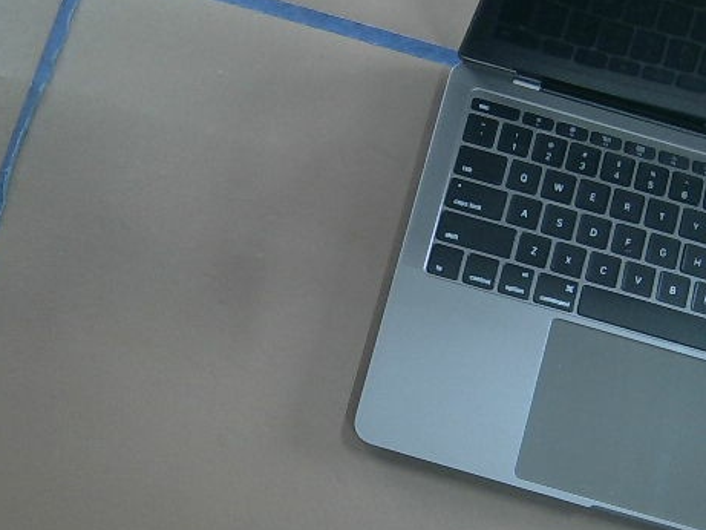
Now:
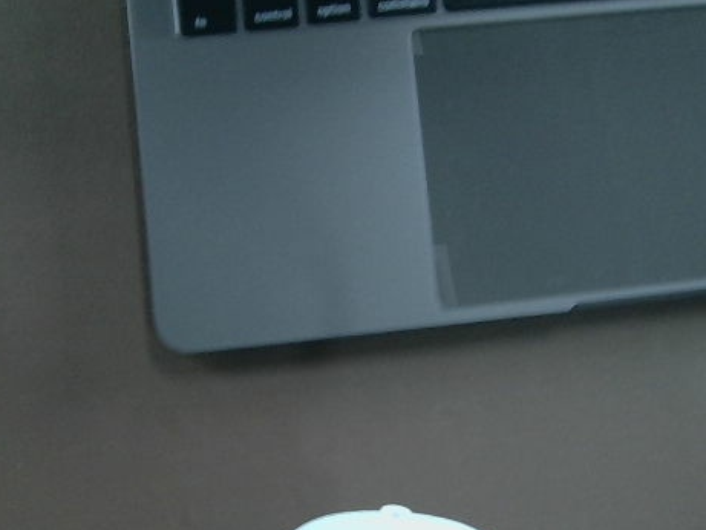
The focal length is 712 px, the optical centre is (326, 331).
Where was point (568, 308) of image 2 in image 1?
[588, 505]
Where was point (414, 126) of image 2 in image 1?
[536, 369]
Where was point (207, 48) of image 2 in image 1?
[437, 283]
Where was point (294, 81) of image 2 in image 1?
[479, 319]
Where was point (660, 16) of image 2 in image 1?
[701, 360]
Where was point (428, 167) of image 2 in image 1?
[535, 394]
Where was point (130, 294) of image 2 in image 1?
[346, 399]
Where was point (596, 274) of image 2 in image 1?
[610, 493]
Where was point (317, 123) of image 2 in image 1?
[483, 347]
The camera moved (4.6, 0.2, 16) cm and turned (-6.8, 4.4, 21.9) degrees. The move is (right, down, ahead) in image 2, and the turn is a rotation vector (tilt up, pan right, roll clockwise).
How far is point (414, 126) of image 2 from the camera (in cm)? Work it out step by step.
Same point in image 1: (536, 369)
Lens distortion: small
With the camera's turn undone = (536, 369) rotated by (6.8, -4.4, -21.9) degrees = (463, 217)
Parallax in y = 217 - 126 = 91 px
Pixels from centre = 217 - 331 = -114 px
Depth = (focal length * move down - pixels from centre * move ahead) / parallax = (712 * 0.2 - (-114) * 16) / 91 = (142.4 - (-1824)) / 91 = 1966.4 / 91 = 21.6 cm
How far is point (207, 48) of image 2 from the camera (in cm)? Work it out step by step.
Same point in image 1: (437, 283)
Lens distortion: small
With the camera's turn undone = (437, 283) rotated by (6.8, -4.4, -21.9) degrees = (342, 171)
Parallax in x = 342 - 207 = 135 px
Pixels from centre = 342 - 326 = 16 px
Depth = (focal length * move right - pixels from centre * move ahead) / parallax = (712 * 4.6 - 16 * 16) / 135 = (3275.2 - 256) / 135 = 3019.2 / 135 = 22.4 cm
